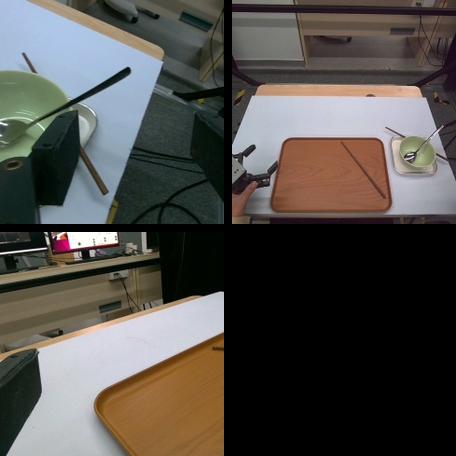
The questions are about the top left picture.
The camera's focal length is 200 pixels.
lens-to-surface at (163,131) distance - 45.3 in
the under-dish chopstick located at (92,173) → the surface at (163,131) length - 38.8 in
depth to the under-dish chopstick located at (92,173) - 8.7 in
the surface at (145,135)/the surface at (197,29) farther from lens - the surface at (197,29)
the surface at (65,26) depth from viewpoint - 17.3 in
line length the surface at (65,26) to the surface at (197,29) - 45.2 in
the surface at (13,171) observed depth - 2.5 in
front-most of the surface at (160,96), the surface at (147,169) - the surface at (147,169)
